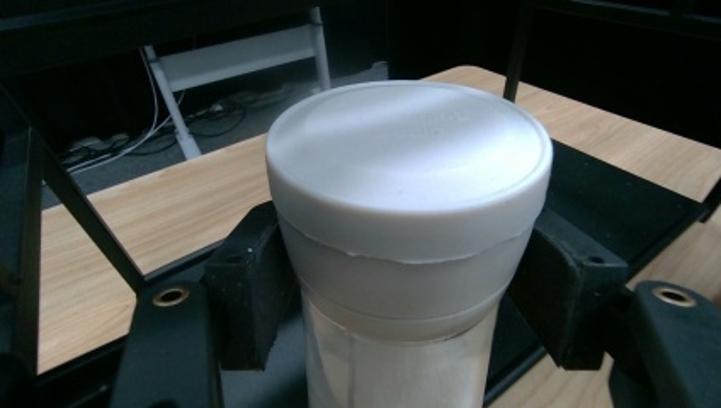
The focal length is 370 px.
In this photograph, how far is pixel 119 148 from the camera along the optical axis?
1.710 meters

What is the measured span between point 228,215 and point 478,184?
313 mm

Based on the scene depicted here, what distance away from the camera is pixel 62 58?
0.551 ft

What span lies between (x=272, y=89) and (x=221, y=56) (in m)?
0.468

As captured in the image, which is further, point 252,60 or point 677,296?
point 252,60

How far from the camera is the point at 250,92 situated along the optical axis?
2054 mm

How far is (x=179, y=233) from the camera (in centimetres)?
31.8

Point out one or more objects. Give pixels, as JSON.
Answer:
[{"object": "glass jar", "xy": [407, 170]}]

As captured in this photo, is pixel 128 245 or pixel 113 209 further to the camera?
pixel 113 209

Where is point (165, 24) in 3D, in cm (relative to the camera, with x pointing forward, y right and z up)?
(18.0, -9.6, 8.8)

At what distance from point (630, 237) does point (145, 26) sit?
0.335m

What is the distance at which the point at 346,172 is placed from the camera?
0.054 metres

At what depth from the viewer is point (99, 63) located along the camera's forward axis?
1.543m

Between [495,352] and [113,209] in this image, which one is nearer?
[495,352]

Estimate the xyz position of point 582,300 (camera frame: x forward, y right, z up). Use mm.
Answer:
(67, 40, -17)

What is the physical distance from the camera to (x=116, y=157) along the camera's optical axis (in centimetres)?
165.7

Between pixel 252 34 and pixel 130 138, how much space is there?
0.771 metres

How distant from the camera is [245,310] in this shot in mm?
69
